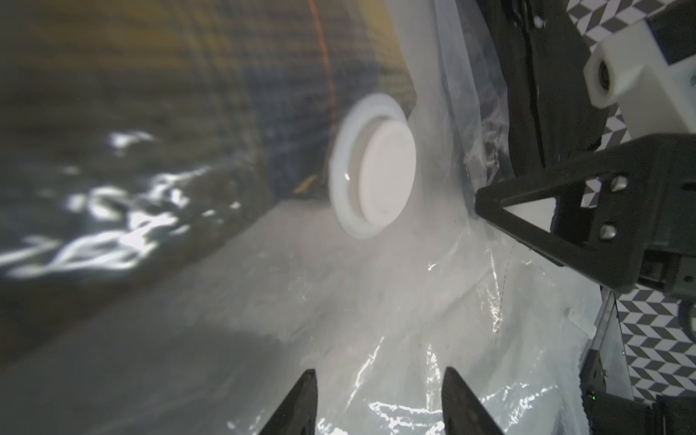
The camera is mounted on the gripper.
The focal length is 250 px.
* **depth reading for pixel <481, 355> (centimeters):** 20.3
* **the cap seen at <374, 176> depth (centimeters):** 9.4
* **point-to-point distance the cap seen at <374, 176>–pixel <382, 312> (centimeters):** 8.9
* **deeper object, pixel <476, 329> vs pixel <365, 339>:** pixel <476, 329>
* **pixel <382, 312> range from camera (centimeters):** 14.9
